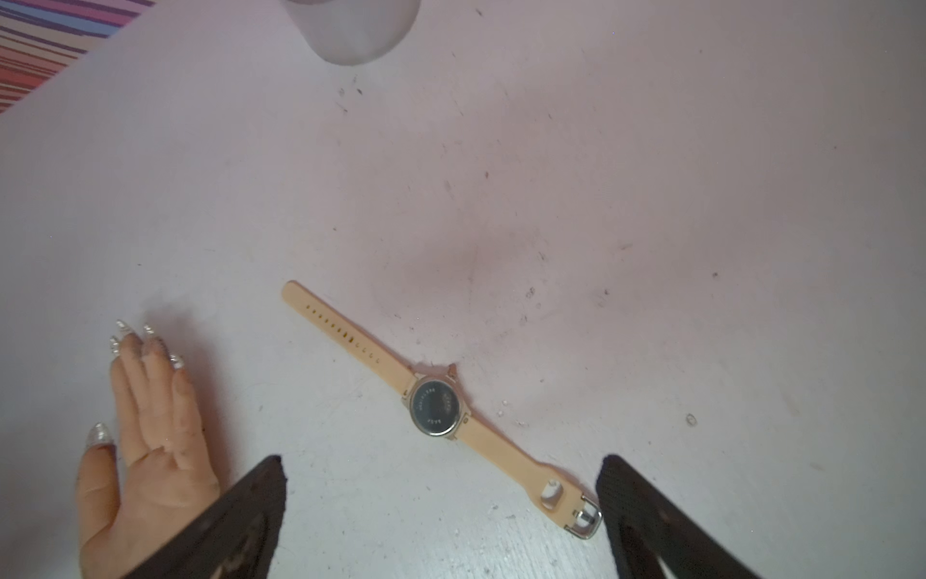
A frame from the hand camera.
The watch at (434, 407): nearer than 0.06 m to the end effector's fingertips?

No.

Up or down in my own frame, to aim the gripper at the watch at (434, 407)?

Down.

